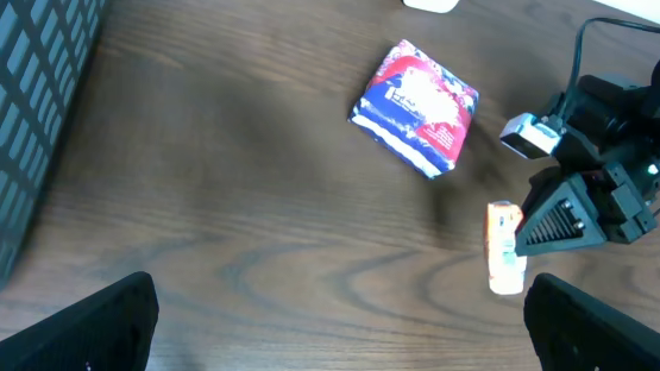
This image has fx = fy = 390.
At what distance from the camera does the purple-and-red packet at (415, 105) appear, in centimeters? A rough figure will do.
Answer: It's 46 cm away.
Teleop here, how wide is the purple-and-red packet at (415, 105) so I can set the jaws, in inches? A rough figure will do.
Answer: My estimate is 5 in.
